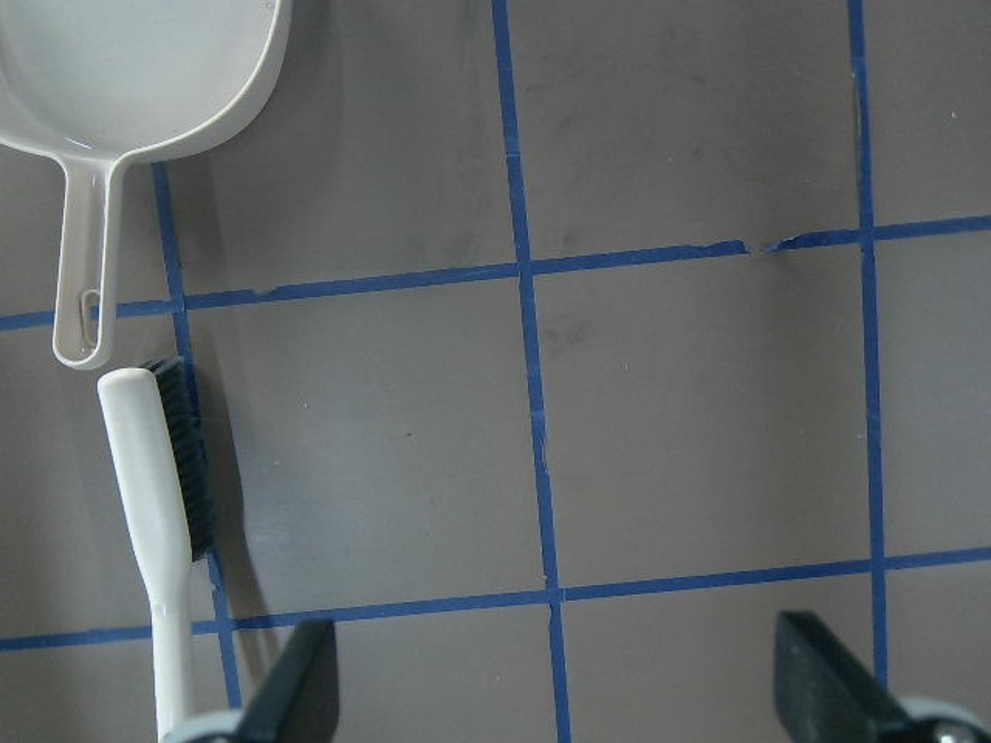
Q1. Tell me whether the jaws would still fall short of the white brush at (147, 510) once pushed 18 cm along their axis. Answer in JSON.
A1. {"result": true}

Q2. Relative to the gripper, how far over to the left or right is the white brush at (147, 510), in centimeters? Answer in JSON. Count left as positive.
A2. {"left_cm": 23.9}

